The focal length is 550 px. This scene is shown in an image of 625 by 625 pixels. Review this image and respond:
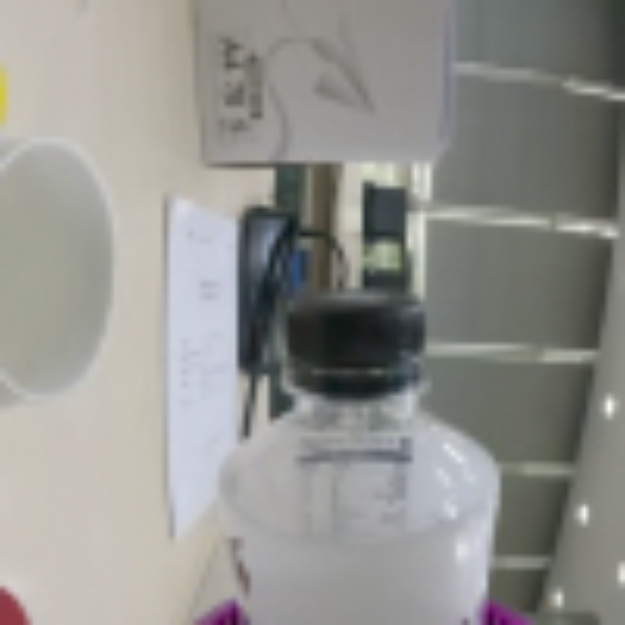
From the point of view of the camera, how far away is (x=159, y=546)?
0.414 meters

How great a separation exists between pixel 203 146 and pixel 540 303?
5.056 metres

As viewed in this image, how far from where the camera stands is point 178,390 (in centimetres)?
46.2

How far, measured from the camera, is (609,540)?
4.080 meters

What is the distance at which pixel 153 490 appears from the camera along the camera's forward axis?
0.411 metres

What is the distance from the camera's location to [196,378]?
0.509m

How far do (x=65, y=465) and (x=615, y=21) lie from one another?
5.822 metres

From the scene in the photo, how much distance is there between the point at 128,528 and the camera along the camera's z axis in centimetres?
36.1

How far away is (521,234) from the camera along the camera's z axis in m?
4.878

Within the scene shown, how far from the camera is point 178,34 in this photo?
1.344 ft

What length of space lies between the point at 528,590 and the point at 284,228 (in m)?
6.685

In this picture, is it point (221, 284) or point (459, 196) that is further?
point (459, 196)

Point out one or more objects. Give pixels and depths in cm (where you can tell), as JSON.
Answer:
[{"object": "counter", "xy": [53, 3], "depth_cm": 23.8}, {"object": "capped water bottle", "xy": [359, 534]}]

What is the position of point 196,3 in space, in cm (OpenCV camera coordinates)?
(-10.8, -27.9, 42.3)

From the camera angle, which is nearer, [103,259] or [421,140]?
[103,259]

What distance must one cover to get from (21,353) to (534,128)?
5.251 metres

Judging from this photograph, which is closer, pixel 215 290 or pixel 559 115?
pixel 215 290

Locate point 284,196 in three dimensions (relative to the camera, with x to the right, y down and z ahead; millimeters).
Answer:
(-143, -566, 2623)
